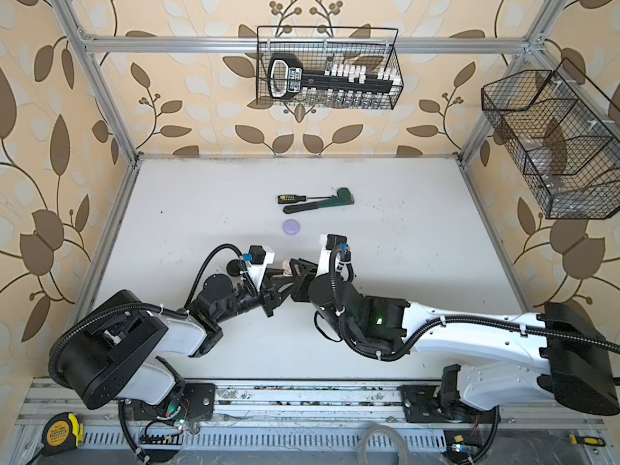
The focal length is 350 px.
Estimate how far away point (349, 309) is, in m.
0.535
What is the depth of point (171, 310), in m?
0.564
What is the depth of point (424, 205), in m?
1.097
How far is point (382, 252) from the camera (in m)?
0.993
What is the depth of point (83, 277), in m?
0.989
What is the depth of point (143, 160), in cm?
123.2
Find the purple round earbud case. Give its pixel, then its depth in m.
(291, 226), 1.040 m
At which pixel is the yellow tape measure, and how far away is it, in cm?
(62, 433), 69.4 cm
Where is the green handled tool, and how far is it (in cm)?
(297, 203), 109.1 cm
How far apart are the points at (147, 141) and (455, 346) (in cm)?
109.5
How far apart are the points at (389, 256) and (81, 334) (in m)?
0.781
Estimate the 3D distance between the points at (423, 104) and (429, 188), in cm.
26.8
